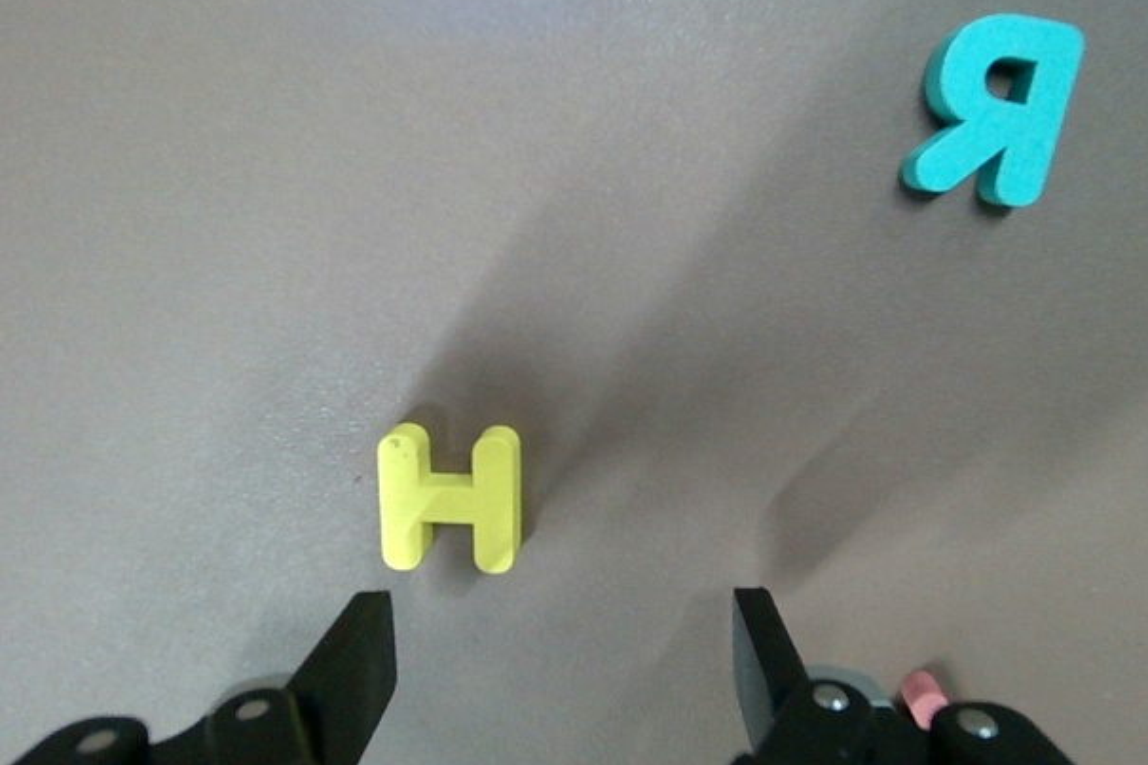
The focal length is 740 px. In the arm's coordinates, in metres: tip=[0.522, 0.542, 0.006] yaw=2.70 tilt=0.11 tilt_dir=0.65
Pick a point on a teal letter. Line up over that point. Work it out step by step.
Teal letter: pixel (1006, 137)
Where the gripper would land: (565, 596)
Offset right in the picture ≈ 0.088 m
Offset up in the picture ≈ 0.102 m
Picture right, in the arm's axes = (cos(yaw), sin(yaw)) = (cos(2.70), sin(2.70)) = (-0.904, 0.427)
Picture up, in the arm's axes = (-sin(yaw), cos(yaw)) = (-0.427, -0.904)
Move = offset right × picture right + offset up × picture up = 0.088 × (-0.904, 0.427) + 0.102 × (-0.427, -0.904) = (-0.123, -0.055) m
New position = tip + move = (0.522, 0.542) + (-0.123, -0.055) = (0.399, 0.487) m
Length of the move = √((-0.123)² + (-0.055)²) = 0.135 m
Lined up before the move (within 0.02 m)? 0.135 ≥ 0.02, so no
